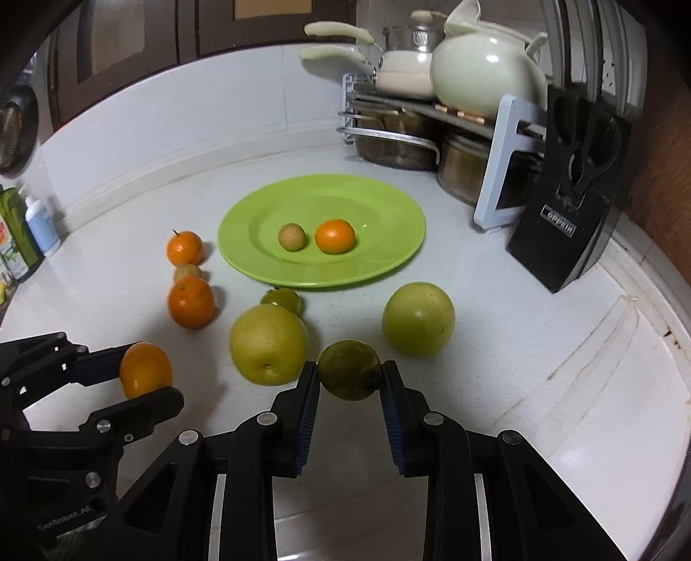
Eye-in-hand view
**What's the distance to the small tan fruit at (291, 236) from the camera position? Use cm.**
23.6 cm.

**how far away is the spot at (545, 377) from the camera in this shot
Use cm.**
16.0 cm.

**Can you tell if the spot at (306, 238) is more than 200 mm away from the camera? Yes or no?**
Yes.

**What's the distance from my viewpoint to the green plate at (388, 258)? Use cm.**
22.1 cm.

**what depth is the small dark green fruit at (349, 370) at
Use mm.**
107 mm.

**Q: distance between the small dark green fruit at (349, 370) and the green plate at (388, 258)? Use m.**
0.134 m.

